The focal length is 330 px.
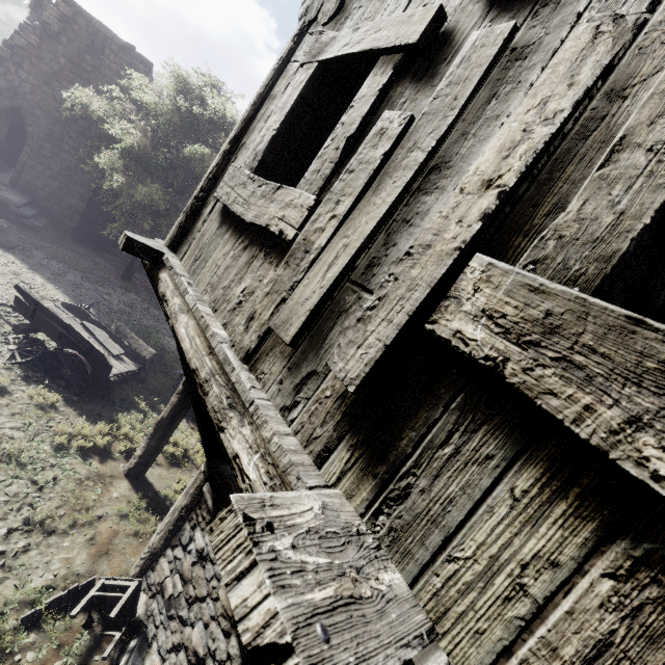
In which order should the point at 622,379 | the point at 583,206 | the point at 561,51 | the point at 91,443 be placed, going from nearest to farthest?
the point at 622,379, the point at 583,206, the point at 561,51, the point at 91,443

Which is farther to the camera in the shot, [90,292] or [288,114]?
[90,292]

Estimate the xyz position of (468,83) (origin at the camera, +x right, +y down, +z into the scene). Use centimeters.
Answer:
(59, -109, 145)

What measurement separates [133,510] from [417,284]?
306 inches

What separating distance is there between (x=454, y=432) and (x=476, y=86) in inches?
56.8

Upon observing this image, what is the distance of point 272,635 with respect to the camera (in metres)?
0.68

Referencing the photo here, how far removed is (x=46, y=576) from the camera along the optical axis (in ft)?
15.6

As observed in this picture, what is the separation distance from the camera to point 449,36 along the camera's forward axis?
5.51 feet

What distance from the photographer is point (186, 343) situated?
2115 mm

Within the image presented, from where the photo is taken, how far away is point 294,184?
2.74m

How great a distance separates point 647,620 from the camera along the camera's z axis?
67 cm

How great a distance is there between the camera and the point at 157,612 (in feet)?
15.9

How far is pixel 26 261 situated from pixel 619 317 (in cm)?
1838

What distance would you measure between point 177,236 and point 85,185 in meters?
22.1

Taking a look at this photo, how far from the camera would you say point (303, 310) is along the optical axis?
1.57m

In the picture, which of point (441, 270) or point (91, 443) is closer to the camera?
point (441, 270)

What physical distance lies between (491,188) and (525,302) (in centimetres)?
47

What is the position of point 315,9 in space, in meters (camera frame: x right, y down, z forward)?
(-0.14, -2.67, 2.75)

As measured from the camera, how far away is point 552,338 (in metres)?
0.87

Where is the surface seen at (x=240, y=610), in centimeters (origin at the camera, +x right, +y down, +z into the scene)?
(-21, 63, 75)

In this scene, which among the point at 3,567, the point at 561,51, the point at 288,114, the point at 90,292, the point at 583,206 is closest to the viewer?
the point at 583,206

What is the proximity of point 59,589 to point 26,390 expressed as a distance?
4.67m

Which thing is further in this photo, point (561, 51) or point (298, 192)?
point (298, 192)
